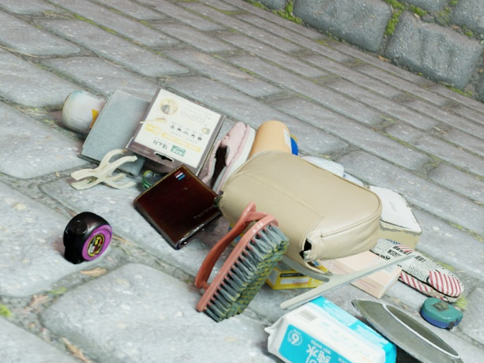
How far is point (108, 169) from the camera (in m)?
1.042
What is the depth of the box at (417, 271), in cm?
113.5
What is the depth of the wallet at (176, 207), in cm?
101.8
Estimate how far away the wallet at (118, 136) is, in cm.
114.9
